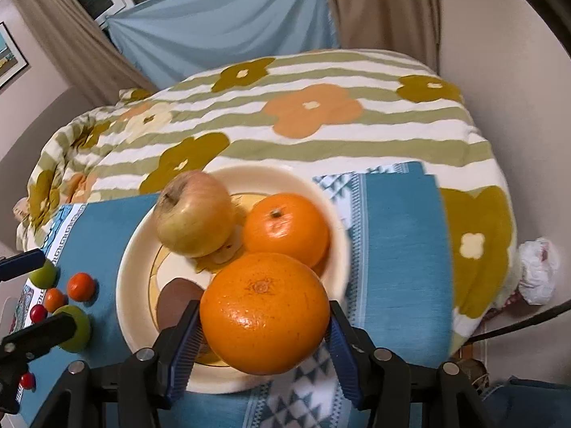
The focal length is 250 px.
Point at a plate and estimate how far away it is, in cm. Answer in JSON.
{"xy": [148, 266], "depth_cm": 22.6}
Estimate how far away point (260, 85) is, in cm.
75.7
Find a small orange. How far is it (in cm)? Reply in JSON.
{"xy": [284, 222], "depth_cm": 15.4}
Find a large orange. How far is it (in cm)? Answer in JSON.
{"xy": [264, 311], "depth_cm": 8.7}
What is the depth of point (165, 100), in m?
0.95
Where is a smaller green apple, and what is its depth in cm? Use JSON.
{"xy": [77, 344], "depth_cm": 19.2}
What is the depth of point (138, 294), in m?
0.20
